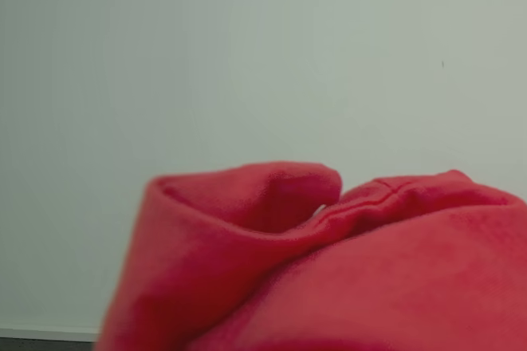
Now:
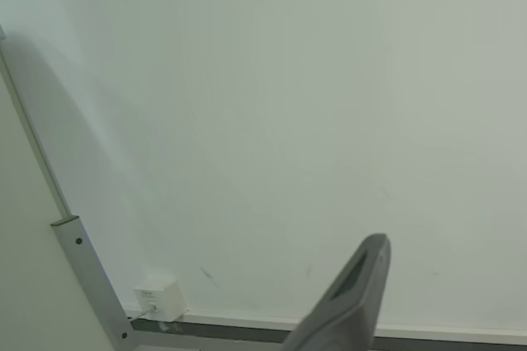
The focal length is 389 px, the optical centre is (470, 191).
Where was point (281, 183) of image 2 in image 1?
[65, 178]
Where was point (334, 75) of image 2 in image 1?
[134, 64]
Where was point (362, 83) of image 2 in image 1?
[168, 76]
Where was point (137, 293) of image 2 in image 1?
out of view
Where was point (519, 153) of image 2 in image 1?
[340, 163]
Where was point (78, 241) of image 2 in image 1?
out of view
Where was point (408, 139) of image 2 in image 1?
[222, 140]
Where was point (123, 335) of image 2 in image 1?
out of view
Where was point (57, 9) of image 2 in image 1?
out of view
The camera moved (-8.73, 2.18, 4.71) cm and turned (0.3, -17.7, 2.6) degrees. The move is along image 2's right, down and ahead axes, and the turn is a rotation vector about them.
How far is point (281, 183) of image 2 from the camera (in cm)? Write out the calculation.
Match in image 1: (65, 178)
Lens distortion: too large to triangulate
Estimated depth ≈ 70.4 cm
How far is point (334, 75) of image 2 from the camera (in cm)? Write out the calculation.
Match in image 1: (134, 64)
Lens distortion: too large to triangulate
Estimated depth ≈ 61.7 cm
